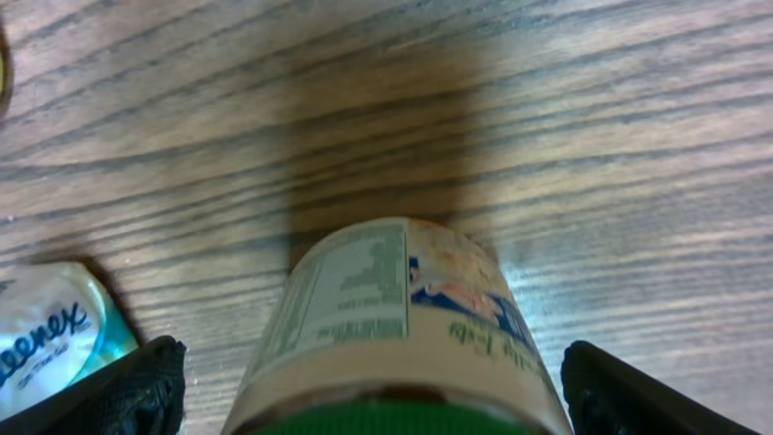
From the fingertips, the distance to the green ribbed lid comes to 1.7 inches.
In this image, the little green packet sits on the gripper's left.
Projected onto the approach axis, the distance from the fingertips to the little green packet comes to 0.3 inches.
